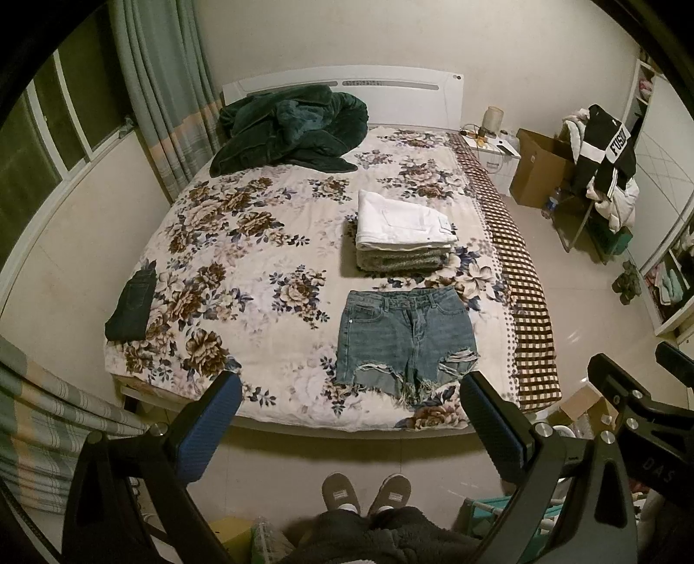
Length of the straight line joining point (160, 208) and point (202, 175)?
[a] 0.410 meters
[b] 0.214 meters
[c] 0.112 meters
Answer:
[a] 0.410 meters
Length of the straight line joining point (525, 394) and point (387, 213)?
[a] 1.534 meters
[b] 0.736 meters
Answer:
[b] 0.736 meters
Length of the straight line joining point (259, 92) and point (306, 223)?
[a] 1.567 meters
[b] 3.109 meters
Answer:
[a] 1.567 meters
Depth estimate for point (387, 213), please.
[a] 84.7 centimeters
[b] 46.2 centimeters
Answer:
[a] 84.7 centimeters
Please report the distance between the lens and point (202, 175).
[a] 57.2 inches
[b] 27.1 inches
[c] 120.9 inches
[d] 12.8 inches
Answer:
[a] 57.2 inches
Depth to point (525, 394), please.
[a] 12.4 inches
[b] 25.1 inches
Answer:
[b] 25.1 inches
